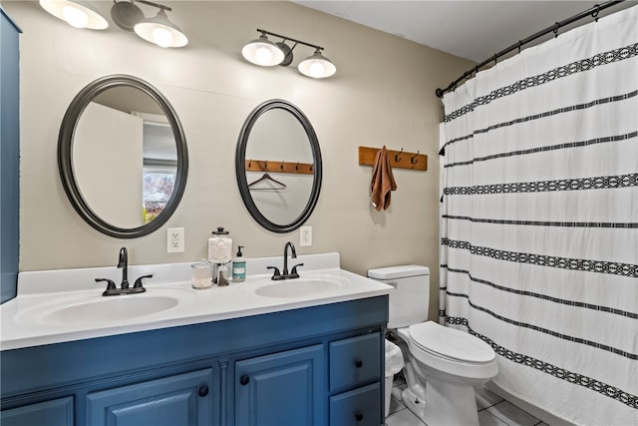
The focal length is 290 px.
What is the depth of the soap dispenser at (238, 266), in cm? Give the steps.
Opposite edges: (239, 245), (239, 282)
True size ≈ 19.5 cm
Size in pixels = 282 − 245 = 37 px
Depth = focal length × true size / size in pixels = 290 × 19.5 / 37 = 152.8 cm
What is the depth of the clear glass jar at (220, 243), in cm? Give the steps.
Opposite edges: (220, 226), (220, 263)
True size ≈ 19.3 cm
Size in pixels = 263 − 226 = 37 px
Depth = focal length × true size / size in pixels = 290 × 19.3 / 37 = 151.3 cm
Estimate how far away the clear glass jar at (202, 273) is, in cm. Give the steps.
Opposite edges: (202, 261), (202, 289)
True size ≈ 13.7 cm
Size in pixels = 289 − 261 = 28 px
Depth = focal length × true size / size in pixels = 290 × 13.7 / 28 = 141.9 cm
